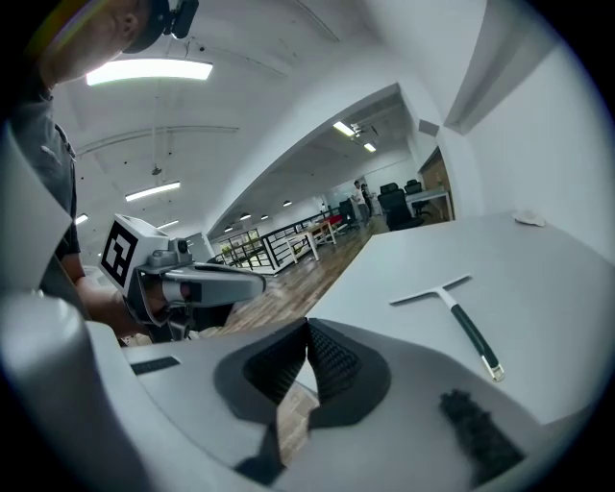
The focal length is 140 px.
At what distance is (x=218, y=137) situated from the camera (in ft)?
8.01

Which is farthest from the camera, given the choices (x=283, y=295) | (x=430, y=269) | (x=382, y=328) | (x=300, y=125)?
(x=283, y=295)

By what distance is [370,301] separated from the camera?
404 millimetres

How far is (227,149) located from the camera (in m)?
2.85

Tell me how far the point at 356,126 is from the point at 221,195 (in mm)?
4182

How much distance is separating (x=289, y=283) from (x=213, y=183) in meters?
3.95

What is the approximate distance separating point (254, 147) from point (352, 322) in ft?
10.52

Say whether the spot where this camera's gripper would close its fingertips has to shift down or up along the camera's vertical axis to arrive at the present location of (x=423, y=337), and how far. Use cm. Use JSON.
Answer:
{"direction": "down", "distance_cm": 12.6}

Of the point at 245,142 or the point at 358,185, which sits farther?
the point at 358,185

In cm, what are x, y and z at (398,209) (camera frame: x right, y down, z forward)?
(154.7, -69.1, 228.7)

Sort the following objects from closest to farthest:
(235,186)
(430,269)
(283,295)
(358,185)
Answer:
1. (430,269)
2. (283,295)
3. (235,186)
4. (358,185)

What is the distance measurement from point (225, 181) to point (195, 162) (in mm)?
939

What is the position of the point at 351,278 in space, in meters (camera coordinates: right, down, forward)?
(0.168, 0.124, 0.579)

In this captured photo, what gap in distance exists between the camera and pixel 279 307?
79.23 inches

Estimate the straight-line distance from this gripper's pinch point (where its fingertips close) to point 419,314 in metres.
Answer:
0.33

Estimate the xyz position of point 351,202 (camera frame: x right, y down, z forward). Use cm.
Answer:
(145.7, -164.0, 495.3)

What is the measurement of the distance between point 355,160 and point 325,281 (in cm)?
485.5

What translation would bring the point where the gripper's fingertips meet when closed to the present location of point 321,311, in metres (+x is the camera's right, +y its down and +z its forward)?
(0.042, 0.152, 0.338)

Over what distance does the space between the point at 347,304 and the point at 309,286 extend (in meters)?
1.93

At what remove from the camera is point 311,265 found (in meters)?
3.22

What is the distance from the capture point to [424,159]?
8.380ft

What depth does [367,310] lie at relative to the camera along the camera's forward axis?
0.37 metres

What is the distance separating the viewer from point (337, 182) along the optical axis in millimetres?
4959

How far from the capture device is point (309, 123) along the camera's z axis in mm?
1629

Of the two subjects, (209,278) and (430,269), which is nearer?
(209,278)

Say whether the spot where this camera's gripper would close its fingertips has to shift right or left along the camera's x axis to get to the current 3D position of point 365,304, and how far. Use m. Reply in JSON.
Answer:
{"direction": "right", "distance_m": 0.171}

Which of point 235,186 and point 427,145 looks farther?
point 235,186
